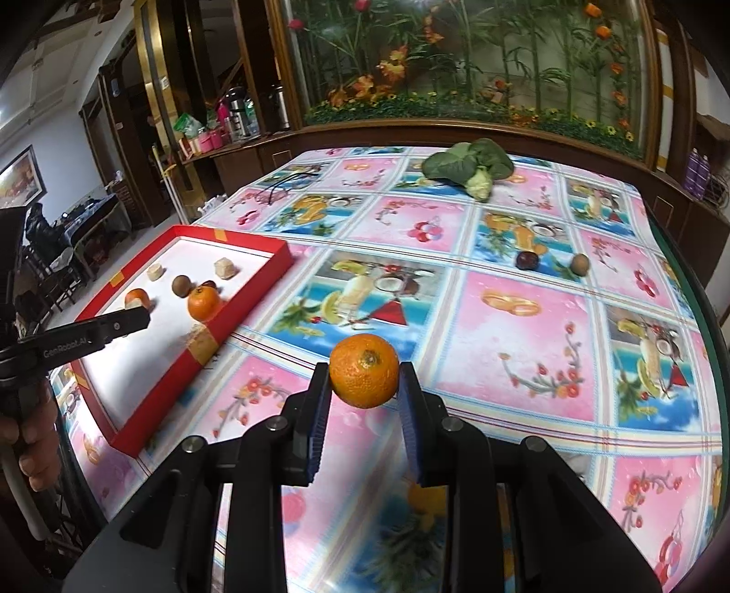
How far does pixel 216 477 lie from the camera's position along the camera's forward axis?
0.192ft

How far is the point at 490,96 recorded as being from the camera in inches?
33.93

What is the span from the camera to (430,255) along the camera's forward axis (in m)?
0.270

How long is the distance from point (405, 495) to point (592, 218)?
1.408ft

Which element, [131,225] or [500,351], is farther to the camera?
[131,225]

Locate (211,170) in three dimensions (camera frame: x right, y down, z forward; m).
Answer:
(-1.123, -0.979, 1.729)

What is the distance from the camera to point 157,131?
4.930 feet

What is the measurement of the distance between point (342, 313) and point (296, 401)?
14.6 cm

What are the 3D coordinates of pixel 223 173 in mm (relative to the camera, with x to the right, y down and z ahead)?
(-853, -791, 1462)

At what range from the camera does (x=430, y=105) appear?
3.288 ft

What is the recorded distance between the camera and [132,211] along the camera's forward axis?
2.690 metres

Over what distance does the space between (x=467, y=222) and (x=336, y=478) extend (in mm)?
296

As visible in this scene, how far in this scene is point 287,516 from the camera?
0.120 m

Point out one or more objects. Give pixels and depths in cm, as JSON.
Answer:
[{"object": "table", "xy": [524, 346], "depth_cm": 18.0}, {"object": "mandarin", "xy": [363, 371], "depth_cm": 10.2}]

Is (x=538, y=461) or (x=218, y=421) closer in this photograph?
(x=538, y=461)

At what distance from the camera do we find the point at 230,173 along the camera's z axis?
4.743ft

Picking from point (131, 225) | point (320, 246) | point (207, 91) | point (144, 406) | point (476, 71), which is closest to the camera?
point (144, 406)

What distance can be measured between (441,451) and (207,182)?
226.8cm
